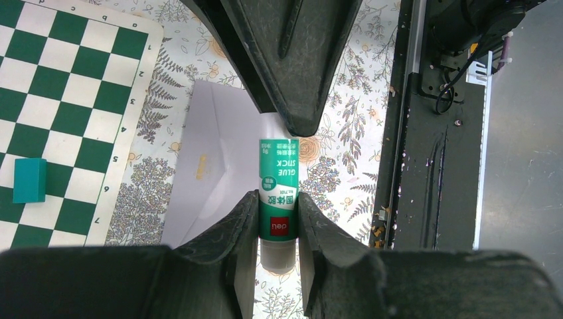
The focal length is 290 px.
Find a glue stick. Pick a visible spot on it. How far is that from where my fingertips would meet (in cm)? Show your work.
Where the fingertips would meet: pixel (278, 198), depth ~ 14.9 cm
Glue stick: pixel (278, 191), depth ~ 13.0 cm
Ahead = object depth - fingertip depth = 13.0 - 14.9 = -1.9 cm
Right of the fingertips ~ 0.0 cm
Down from the fingertips ~ -0.6 cm
Distance = sqrt(ahead**2 + right**2 + down**2) = sqrt((-1.9)**2 + 0.0**2 + (-0.6)**2) = 2.0 cm
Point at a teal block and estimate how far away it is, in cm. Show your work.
Position in the image: (30, 171)
Edge pixels: (28, 202), (30, 158)
Size in pixels = sqrt((30 - 28)**2 + (202 - 158)**2) = 44 px
Actual size ~ 4.9 cm
Depth = focal length * actual size / size in pixels = 290 * 4.9 / 44 = 32.3 cm
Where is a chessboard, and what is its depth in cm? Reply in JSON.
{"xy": [79, 48], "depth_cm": 35.1}
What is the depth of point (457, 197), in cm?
40.0
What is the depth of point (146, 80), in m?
0.36
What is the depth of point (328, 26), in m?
0.12
